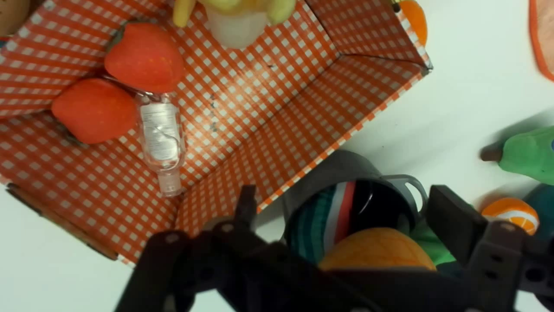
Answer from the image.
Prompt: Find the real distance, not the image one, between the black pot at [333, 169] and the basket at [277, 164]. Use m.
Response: ~0.057m.

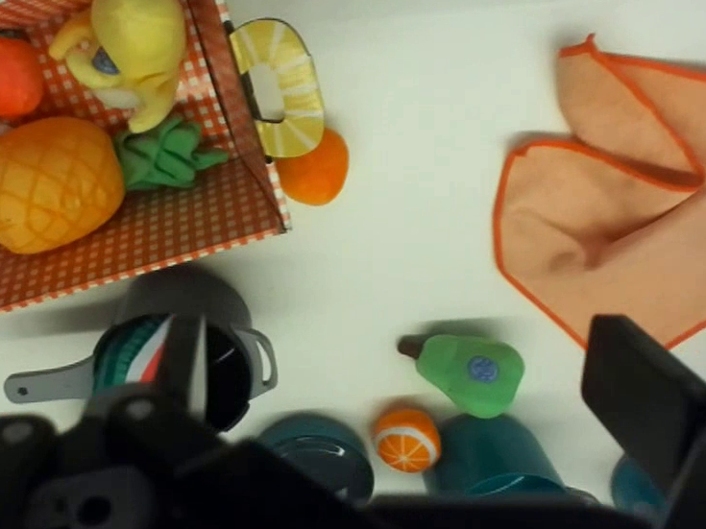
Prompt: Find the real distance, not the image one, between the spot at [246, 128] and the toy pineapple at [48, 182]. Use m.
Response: ~0.124m.

